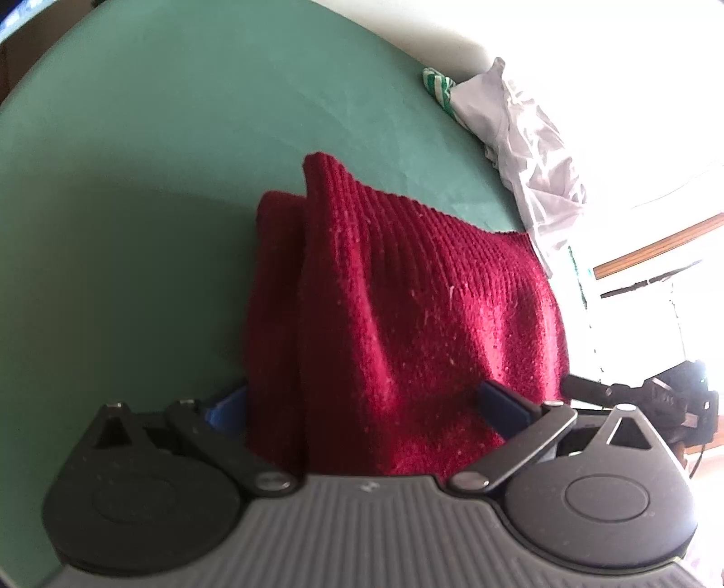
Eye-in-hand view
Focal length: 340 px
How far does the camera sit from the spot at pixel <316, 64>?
25.2 centimeters.
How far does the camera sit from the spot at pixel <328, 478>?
6.2 centimeters.
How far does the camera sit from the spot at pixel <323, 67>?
25.7 centimeters.
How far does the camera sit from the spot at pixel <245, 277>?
15.8 centimeters.
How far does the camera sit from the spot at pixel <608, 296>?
140.7 centimeters.
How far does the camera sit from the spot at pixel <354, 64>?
29.4 centimeters.
